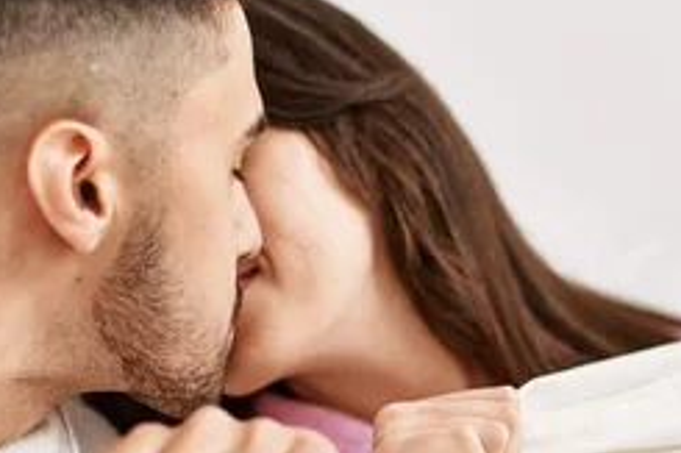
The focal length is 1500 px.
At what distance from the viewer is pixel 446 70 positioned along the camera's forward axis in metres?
1.38

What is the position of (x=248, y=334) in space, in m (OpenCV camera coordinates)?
(-0.06, 0.08, 1.06)

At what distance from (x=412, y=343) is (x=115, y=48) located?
1.57 feet

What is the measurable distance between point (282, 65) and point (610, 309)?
1.20 feet

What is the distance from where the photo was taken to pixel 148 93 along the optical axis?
2.54 feet

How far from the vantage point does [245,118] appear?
86 centimetres

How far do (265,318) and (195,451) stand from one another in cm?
39

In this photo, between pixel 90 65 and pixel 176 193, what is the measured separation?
87 mm

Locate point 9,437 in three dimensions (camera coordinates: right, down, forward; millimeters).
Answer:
(-195, 125, 901)

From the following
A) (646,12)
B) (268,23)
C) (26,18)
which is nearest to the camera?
(26,18)

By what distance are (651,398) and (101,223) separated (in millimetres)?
331

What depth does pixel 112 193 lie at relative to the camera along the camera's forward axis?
30.4 inches

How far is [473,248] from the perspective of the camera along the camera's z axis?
1.17 meters

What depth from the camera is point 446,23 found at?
1.36 metres

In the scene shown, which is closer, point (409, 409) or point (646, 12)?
point (409, 409)

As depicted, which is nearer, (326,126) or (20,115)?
(20,115)

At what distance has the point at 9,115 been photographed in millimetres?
742

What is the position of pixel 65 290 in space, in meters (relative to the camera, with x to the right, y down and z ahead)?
(-0.14, 0.03, 0.79)

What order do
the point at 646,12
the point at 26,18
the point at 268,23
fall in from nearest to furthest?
the point at 26,18
the point at 268,23
the point at 646,12

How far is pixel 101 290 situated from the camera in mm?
802

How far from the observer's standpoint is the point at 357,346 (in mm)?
1153

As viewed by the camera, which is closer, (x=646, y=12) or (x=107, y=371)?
(x=107, y=371)

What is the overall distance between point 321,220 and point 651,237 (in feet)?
2.04
